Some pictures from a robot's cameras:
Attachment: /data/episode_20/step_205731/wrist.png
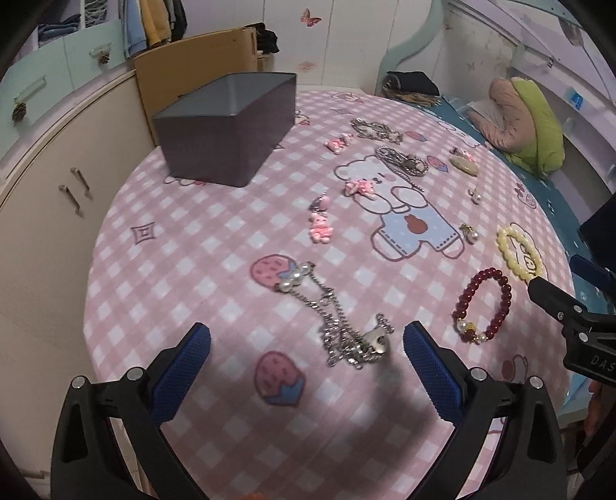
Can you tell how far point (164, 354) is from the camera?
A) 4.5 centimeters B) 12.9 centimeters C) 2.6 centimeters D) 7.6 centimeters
D) 7.6 centimeters
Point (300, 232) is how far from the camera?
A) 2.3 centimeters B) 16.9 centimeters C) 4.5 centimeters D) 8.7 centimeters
B) 16.9 centimeters
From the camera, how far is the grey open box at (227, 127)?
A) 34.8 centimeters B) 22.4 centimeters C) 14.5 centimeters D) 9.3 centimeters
C) 14.5 centimeters
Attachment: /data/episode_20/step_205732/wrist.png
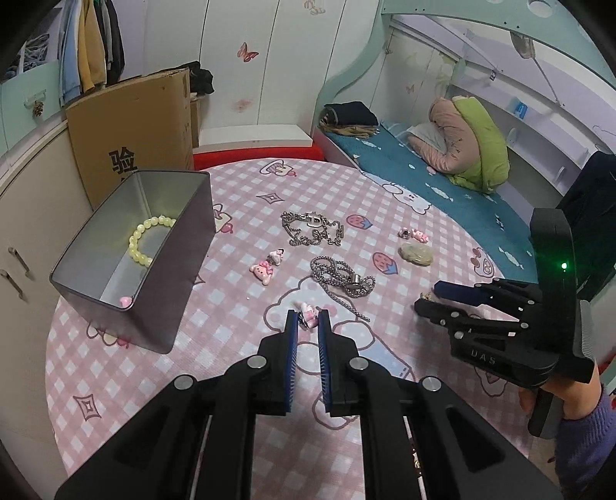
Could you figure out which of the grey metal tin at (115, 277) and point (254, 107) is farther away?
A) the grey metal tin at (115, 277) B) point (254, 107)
B) point (254, 107)
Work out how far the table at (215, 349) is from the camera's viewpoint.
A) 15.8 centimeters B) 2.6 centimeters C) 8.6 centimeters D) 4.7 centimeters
A) 15.8 centimeters
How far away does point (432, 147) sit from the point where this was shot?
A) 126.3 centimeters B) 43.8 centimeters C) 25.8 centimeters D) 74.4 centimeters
A) 126.3 centimeters
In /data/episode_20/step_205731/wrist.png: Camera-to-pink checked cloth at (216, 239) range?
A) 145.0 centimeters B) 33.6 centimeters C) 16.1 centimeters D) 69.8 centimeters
C) 16.1 centimeters
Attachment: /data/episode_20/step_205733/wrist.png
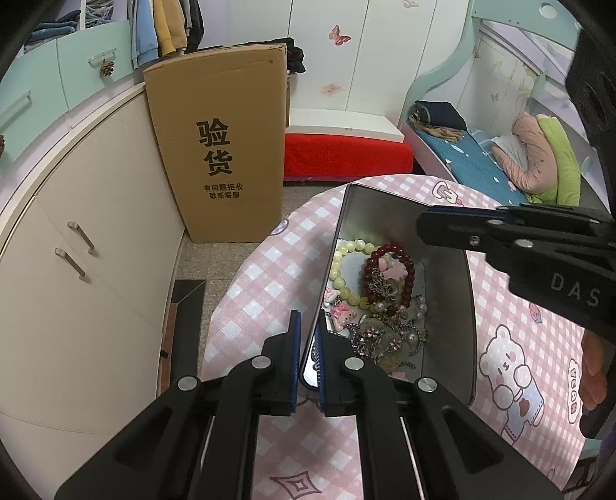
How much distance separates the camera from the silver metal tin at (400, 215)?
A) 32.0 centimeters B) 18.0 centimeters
B) 18.0 centimeters
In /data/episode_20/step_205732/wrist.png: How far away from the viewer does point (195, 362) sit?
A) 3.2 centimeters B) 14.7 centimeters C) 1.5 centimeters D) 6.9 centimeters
B) 14.7 centimeters
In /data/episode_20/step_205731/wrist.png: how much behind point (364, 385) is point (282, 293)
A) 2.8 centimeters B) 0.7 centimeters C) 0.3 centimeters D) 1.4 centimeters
A) 2.8 centimeters
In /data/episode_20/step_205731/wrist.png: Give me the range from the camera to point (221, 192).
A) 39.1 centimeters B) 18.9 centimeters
B) 18.9 centimeters
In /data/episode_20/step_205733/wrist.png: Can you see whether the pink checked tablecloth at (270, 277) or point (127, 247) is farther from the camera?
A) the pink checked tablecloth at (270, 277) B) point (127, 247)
B) point (127, 247)
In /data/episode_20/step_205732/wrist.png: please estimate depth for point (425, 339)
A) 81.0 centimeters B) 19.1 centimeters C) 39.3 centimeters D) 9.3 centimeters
B) 19.1 centimeters
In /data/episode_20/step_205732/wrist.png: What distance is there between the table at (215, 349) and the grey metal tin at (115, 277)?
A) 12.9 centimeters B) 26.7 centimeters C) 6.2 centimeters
A) 12.9 centimeters
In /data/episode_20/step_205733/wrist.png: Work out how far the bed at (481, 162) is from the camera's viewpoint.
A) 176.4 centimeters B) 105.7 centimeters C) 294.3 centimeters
B) 105.7 centimeters
